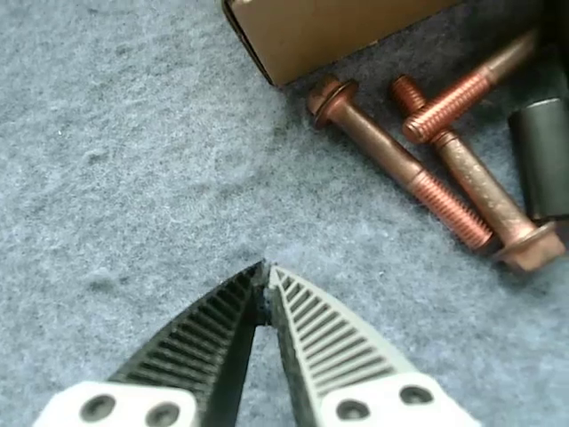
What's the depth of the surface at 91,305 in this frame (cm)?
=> 15.9
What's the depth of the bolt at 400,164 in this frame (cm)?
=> 13.1
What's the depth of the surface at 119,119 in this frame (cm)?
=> 16.9
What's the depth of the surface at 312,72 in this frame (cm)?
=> 15.2
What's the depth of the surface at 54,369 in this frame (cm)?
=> 15.9
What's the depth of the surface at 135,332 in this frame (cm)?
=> 15.3
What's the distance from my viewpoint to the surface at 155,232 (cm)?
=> 15.7
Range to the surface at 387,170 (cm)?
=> 13.5
